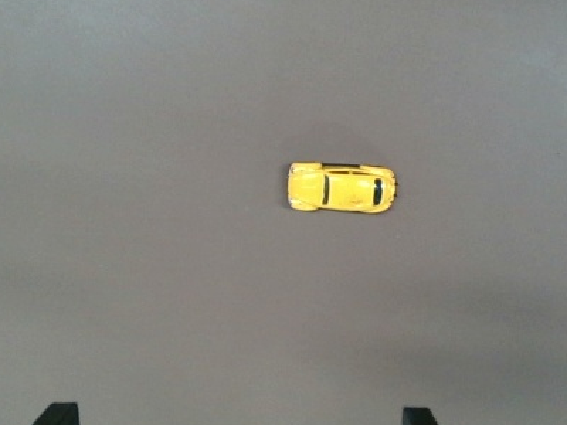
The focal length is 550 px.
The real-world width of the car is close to 4.2 centimetres.
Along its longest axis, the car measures 10.6 centimetres.
